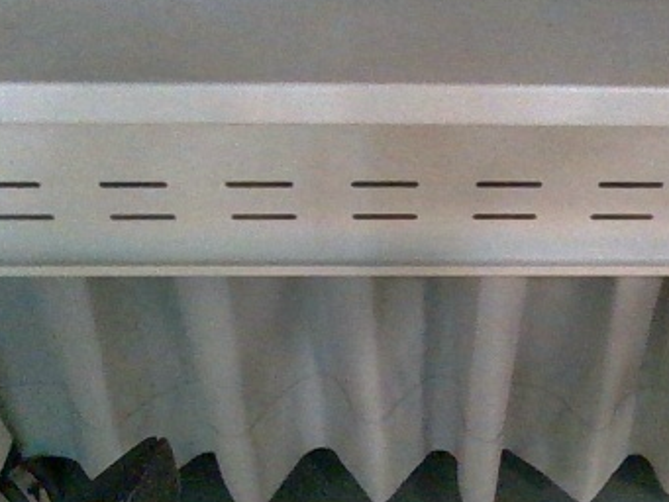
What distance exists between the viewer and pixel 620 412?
73.4 cm

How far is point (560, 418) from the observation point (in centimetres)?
76.2

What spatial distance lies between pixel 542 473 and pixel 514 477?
42mm

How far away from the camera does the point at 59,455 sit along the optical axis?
2.717 ft

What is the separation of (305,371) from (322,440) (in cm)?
7.5

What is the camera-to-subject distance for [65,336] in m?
0.705

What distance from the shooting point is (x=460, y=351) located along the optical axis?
0.718 m

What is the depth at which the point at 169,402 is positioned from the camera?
805 millimetres

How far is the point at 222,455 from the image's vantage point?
0.746 m

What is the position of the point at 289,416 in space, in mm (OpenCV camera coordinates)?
(-44, 167, 788)

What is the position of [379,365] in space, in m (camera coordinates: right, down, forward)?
(0.043, 0.107, 0.729)

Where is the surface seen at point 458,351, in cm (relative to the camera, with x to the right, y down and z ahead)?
(11.7, 9.5, 72.7)

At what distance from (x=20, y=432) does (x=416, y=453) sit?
0.398 m

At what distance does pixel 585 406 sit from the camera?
72.9cm

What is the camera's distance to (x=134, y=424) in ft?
2.573

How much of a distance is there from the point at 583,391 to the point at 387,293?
0.698 ft

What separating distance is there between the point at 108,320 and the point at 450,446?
352 mm

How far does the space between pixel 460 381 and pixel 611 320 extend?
0.512ft
